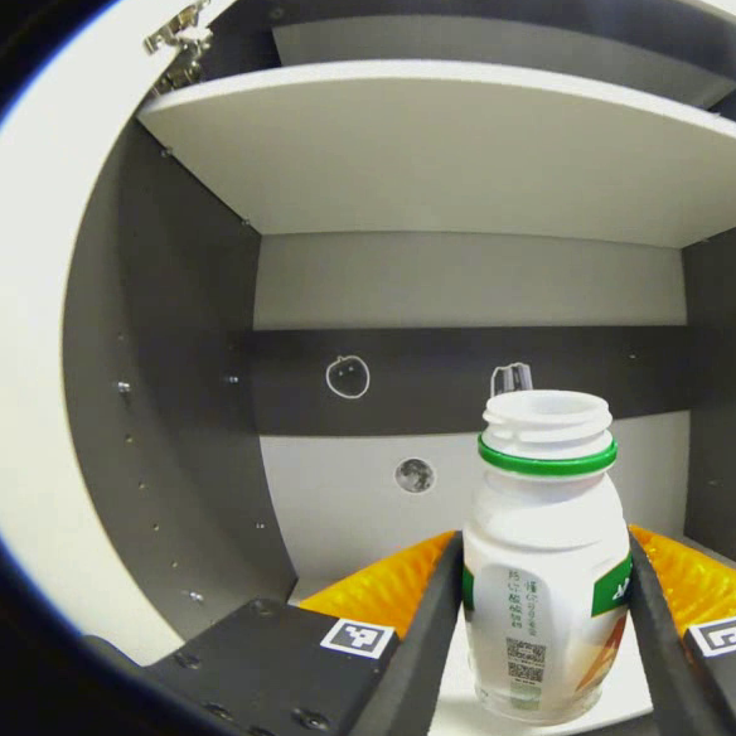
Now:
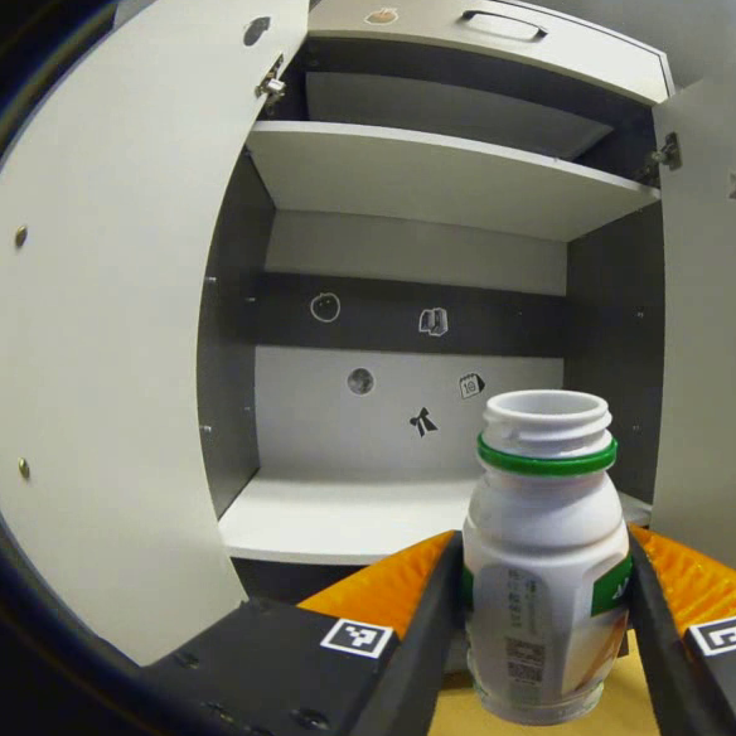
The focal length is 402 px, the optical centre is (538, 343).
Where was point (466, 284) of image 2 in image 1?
[550, 322]
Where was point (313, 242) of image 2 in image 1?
[318, 281]
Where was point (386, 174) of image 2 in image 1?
[407, 158]
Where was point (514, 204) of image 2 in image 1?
[625, 197]
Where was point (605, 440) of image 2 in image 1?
on the gripper
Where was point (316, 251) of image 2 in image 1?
[323, 292]
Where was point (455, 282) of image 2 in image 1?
[534, 322]
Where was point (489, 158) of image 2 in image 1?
[603, 108]
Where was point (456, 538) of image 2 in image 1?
on the gripper
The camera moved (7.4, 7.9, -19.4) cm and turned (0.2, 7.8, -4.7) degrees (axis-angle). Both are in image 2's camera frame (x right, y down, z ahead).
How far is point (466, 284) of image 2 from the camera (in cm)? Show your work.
In image 1: (550, 322)
Lens distortion: too large to triangulate
Estimated depth ~ 61.5 cm
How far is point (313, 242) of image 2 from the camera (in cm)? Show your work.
In image 1: (318, 281)
Lens distortion: too large to triangulate
Estimated depth ~ 51.5 cm
